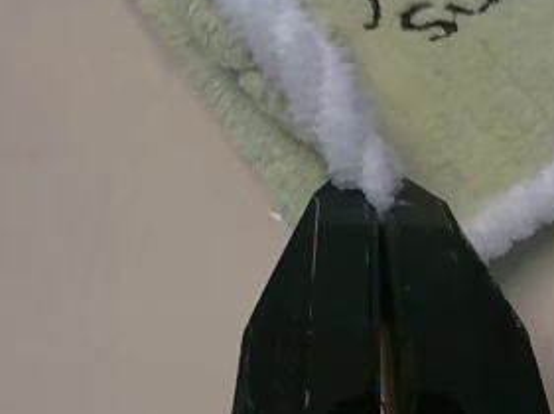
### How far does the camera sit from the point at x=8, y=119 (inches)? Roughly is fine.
Close to 7 in.

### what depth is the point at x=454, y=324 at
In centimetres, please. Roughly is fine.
9 cm, roughly.

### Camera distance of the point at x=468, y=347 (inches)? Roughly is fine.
Its depth is about 3 in.

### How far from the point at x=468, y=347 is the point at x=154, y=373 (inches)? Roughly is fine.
My estimate is 4 in.

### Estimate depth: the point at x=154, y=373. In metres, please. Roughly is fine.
Looks like 0.16 m.

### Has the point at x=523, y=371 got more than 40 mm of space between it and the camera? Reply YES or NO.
YES

